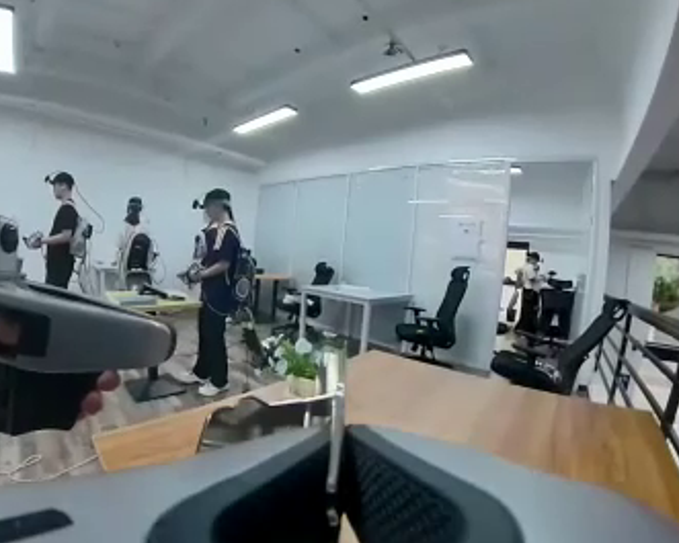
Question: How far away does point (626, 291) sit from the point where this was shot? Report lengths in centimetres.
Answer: ~371.5cm

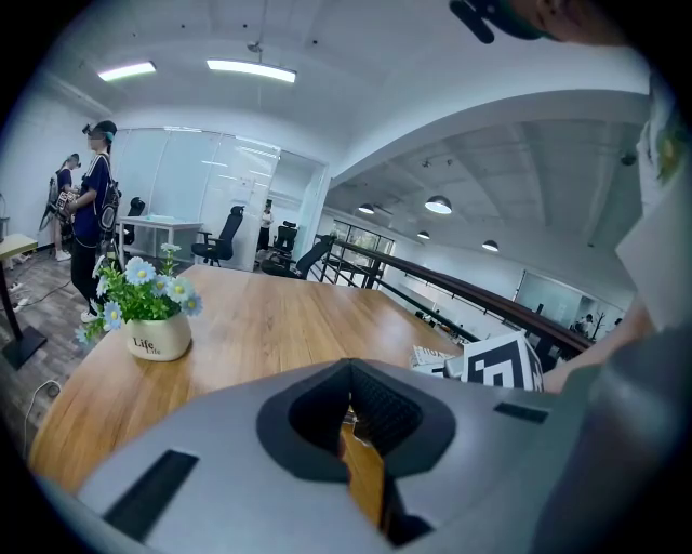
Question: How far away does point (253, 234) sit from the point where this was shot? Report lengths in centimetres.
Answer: ~264.3cm

